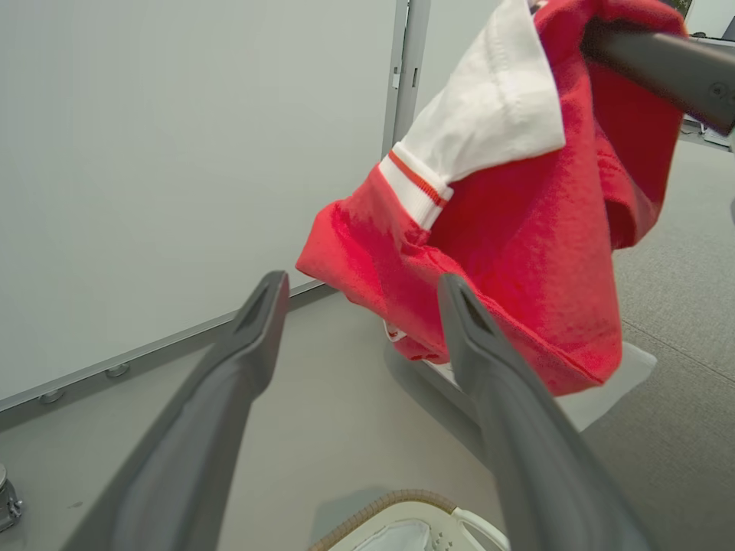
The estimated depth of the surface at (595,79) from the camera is 14.3 cm.
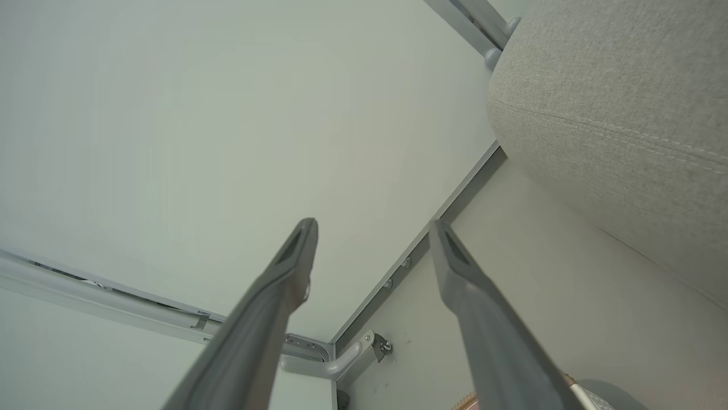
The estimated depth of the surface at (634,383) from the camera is 34.7 cm.
